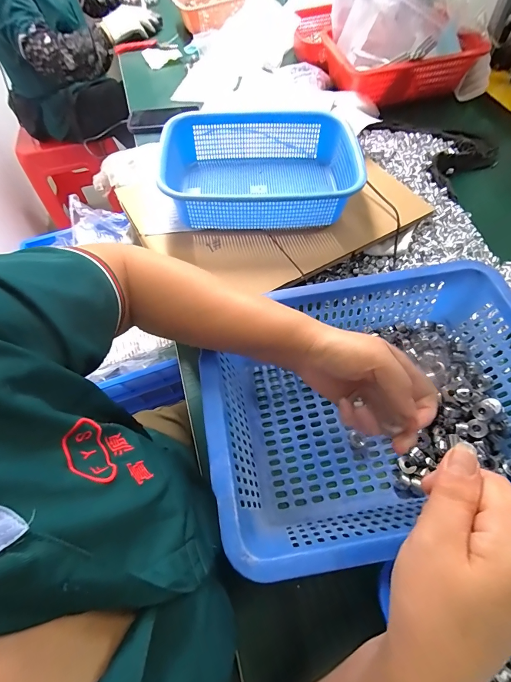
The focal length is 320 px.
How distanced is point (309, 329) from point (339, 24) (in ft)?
2.544

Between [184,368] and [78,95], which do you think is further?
[78,95]

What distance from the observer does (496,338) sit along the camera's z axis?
374mm

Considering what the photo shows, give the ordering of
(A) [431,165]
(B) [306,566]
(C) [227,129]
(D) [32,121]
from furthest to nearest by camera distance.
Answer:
(D) [32,121]
(A) [431,165]
(C) [227,129]
(B) [306,566]

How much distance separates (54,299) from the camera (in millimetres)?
231

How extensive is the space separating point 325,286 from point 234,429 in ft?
0.641

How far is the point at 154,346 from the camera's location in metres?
0.869

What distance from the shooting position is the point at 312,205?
17.35 inches

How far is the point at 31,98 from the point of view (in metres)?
1.104

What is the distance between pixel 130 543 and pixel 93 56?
1.296m

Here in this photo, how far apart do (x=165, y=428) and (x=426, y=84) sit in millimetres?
874

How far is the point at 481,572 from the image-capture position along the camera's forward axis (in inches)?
6.11

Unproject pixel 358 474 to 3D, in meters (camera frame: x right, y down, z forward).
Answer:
(0.122, 0.157, 0.379)

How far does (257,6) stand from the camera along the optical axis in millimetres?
783

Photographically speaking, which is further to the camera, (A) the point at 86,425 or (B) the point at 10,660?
(A) the point at 86,425

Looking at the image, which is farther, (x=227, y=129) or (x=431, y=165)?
(x=431, y=165)

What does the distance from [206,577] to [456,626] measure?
159 millimetres

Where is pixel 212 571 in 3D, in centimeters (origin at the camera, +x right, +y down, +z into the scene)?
(-3.3, 17.4, 24.3)

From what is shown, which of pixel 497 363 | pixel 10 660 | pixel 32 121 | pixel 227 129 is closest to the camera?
pixel 10 660

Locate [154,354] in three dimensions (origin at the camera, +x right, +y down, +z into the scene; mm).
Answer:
(-273, 36, 863)

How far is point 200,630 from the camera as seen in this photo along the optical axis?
0.208m

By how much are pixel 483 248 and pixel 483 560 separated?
1.640 ft

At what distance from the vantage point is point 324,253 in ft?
1.519
